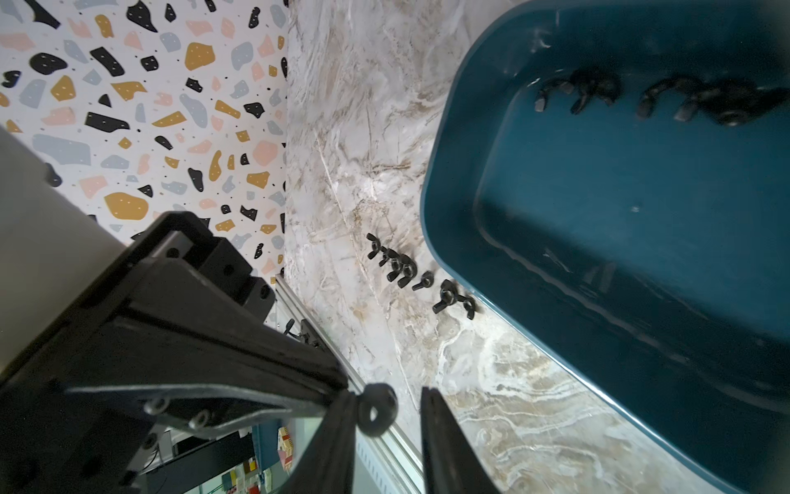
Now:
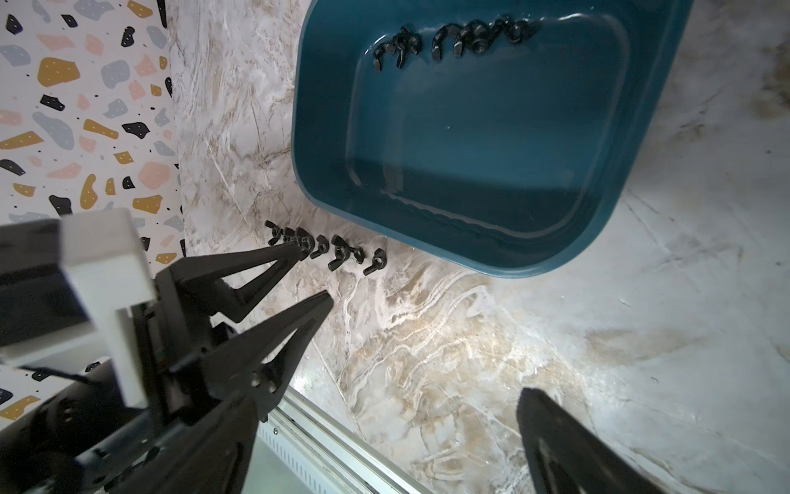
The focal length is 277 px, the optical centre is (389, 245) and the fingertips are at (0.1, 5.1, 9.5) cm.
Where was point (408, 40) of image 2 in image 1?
[600, 82]
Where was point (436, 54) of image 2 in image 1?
[644, 111]
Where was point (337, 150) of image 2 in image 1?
[467, 194]
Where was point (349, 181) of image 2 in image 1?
[479, 237]
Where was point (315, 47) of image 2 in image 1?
[476, 76]
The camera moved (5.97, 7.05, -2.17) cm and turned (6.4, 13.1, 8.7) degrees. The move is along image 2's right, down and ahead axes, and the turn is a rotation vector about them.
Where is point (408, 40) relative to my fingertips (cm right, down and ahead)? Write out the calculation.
Same point in image 1: (600, 82)
Lens distortion: small
With the camera's turn undone = (600, 82) rotated by (-6.4, -13.1, -8.7) degrees = (486, 117)
Parallax in x = 486 - 408 = 78 px
Pixels from centre = 486 - 389 = 97 px
Depth = (focal length · move right - pixels from centre · move ahead) / parallax = (277 · 5.97 - 97 · (-2.17)) / 78 = (1653.69 - (-210.49)) / 78 = 1864.18 / 78 = 23.9 cm
Right of the camera ≈ 1.7 cm
Down from the camera ≈ -16.5 cm
Offset = (right, down, depth) - fingertips = (1.7, -16.5, 23.9) - (0.1, 5.1, 9.5) = (1.6, -21.6, 14.4) cm
Between the fingers? no
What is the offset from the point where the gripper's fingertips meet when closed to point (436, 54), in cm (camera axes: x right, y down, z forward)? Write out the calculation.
Same point in image 1: (644, 111)
Lens distortion: small
With the camera's turn undone = (644, 111) rotated by (-6.4, -13.1, -8.7) degrees = (522, 138)
Parallax in x = 522 - 436 = 86 px
Pixels from centre = 522 - 389 = 133 px
Depth = (focal length · move right - pixels from centre · move ahead) / parallax = (277 · 5.97 - 133 · (-2.17)) / 86 = (1653.69 - (-288.61)) / 86 = 1942.3 / 86 = 22.6 cm
Right of the camera ≈ 3.9 cm
Down from the camera ≈ -14.5 cm
Offset = (right, down, depth) - fingertips = (3.9, -14.5, 22.6) - (0.1, 5.1, 9.5) = (3.8, -19.6, 13.1) cm
Between the fingers? no
